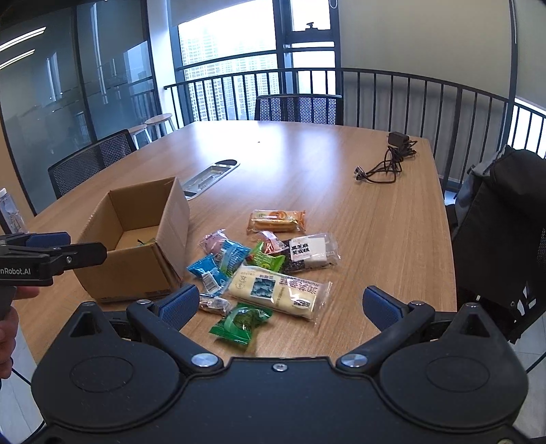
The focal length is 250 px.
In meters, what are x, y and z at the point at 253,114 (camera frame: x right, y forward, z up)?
(-0.237, 2.048, 0.963)

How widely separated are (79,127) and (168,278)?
7.395 ft

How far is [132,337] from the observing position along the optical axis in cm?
7.8

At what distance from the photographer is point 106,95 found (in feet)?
5.64

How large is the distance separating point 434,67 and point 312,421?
74.46 inches

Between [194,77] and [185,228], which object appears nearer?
[185,228]

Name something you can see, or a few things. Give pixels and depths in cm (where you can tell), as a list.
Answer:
- dark bag [502,232]
- metal cable hatch [210,176]
- green pack [244,323]: 26.5 cm
- long cream pack [278,290]: 30.8 cm
- orange pack [276,220]: 43.8 cm
- table [307,164]: 68.4 cm

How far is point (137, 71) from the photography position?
1921 millimetres

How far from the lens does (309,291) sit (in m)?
0.30

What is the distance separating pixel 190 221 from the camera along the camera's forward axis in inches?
19.65

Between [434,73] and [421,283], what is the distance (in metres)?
1.64

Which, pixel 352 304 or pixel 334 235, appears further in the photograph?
pixel 334 235

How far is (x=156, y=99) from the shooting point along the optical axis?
222.5cm

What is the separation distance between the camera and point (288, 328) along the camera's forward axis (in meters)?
0.29

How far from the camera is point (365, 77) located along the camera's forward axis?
146.4 cm

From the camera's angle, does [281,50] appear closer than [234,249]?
No

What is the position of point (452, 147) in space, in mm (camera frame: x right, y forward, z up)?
(1190, 1406, 544)

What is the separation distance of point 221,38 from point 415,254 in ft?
8.18
